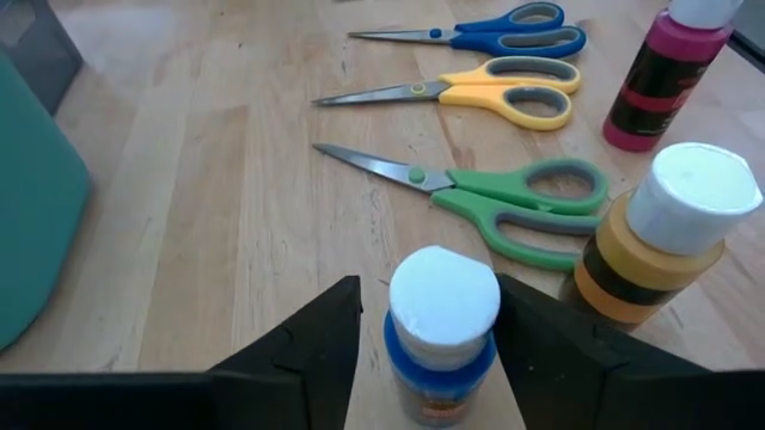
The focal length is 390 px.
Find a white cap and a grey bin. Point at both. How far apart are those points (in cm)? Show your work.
White cap: pixel (697, 195), depth ≈ 10.6 cm
Grey bin: pixel (38, 47), depth ≈ 32.0 cm
Difference in the image plane ≈ 40.0 cm
Depth difference = 32.0 − 10.6 = 21.4 cm
Distance = √(difference in the image plane² + depth difference²) = √(40.0² + 21.4²) = 45.4 cm
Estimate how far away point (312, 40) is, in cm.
35.1
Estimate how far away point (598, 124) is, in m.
0.256
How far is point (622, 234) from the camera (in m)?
0.126
